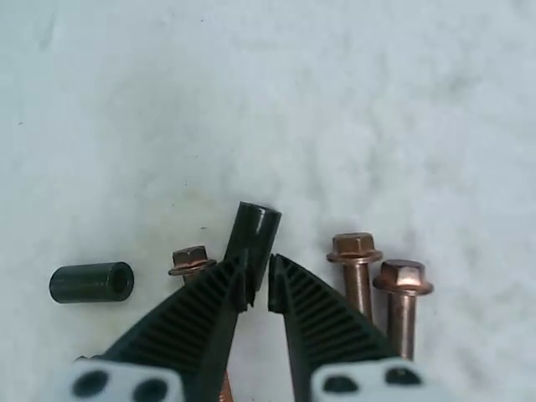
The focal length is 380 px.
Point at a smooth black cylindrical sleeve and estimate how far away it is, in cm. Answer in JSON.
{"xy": [95, 282], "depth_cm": 16.7}
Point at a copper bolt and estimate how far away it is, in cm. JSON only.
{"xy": [190, 260], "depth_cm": 15.7}
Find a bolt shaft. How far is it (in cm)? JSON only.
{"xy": [400, 305], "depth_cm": 13.4}
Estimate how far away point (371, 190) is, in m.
0.150
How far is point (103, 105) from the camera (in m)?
0.186
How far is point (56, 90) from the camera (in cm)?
19.5
